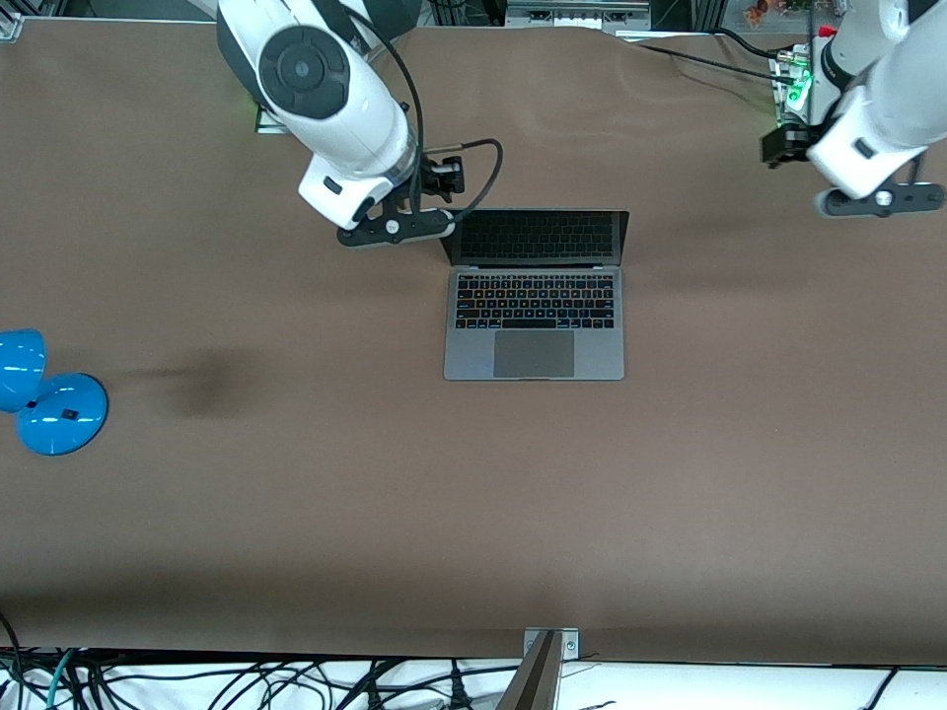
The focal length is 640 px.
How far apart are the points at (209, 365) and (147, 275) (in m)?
0.220
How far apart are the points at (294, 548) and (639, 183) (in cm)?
86.7
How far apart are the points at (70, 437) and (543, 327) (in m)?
0.788
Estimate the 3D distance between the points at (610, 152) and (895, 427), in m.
0.702
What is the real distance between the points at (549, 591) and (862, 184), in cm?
72.1
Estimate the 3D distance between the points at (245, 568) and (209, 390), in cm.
30.4
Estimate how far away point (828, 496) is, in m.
1.029
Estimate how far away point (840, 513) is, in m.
1.019
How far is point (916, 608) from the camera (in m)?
0.978
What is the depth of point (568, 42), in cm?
129.7
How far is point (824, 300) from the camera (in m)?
1.138
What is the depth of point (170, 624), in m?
0.965
